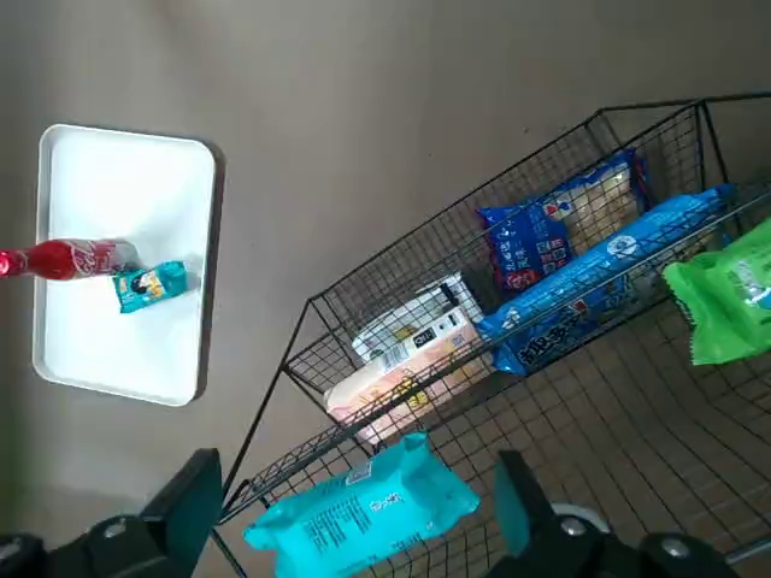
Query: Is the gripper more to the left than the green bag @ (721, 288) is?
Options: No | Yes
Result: Yes
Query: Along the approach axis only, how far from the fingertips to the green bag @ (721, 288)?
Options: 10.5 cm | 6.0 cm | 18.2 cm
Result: 6.0 cm
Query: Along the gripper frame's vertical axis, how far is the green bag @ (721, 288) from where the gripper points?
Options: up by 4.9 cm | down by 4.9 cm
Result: up by 4.9 cm
